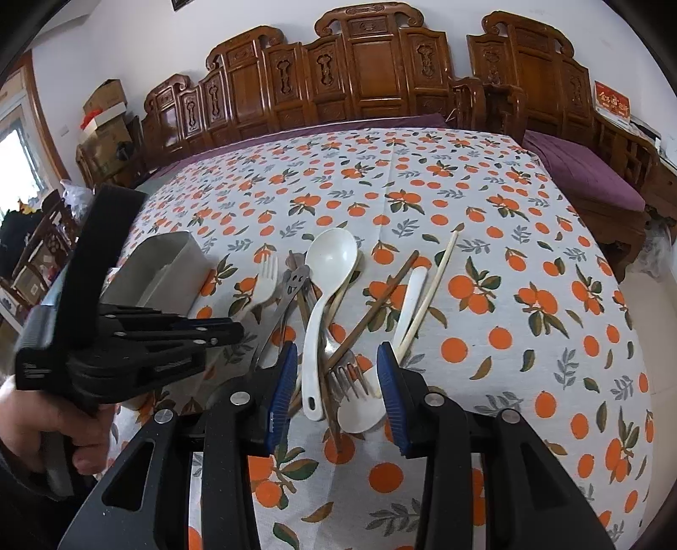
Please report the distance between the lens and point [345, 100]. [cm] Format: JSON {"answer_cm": 101.9}
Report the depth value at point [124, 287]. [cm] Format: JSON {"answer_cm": 26.1}
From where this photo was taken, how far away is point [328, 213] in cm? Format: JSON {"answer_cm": 32.6}
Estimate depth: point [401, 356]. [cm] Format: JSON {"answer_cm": 18.0}
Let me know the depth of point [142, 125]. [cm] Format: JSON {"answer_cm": 131.6}
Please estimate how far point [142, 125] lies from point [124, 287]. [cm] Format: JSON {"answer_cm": 205.4}
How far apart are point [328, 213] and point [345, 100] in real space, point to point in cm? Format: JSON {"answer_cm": 105.4}
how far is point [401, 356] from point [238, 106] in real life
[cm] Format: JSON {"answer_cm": 156.2}
